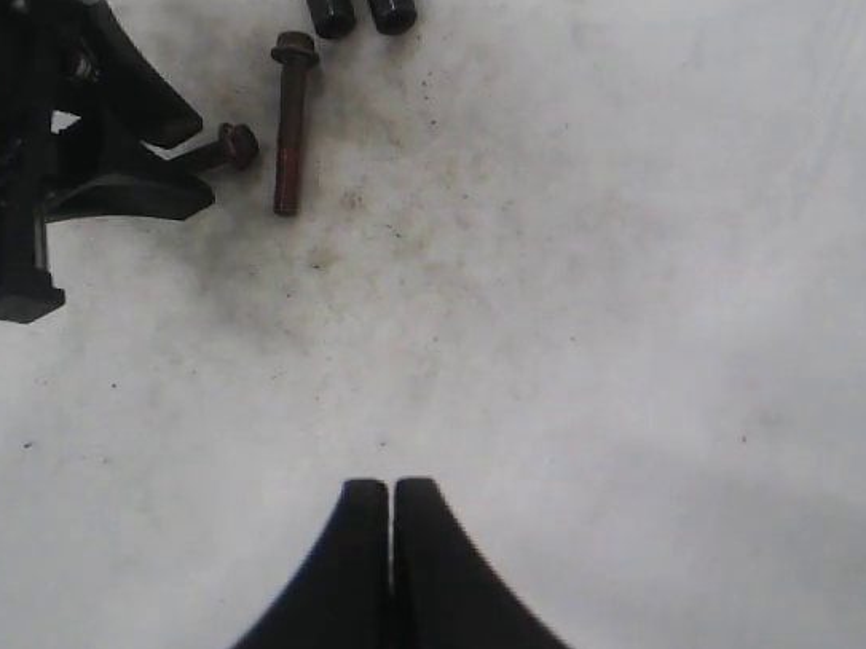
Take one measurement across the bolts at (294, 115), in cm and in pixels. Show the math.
Actual size ≈ 7.1 cm
Opposite edges: (294, 32), (296, 209)
Apparent size = √((296 − 294)² + (209 − 32)²) = 177 px
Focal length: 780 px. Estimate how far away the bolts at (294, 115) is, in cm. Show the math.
Distance from the camera = focal length × actual size / apparent size = 780 × 7.1 / 177 = 31.3 cm
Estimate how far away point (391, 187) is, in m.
0.320
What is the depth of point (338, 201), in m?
0.324
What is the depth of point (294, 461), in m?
0.314
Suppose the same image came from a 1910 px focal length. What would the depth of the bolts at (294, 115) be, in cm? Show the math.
Distance from the camera = focal length × actual size / apparent size = 1910 × 7.1 / 177 = 76.6 cm
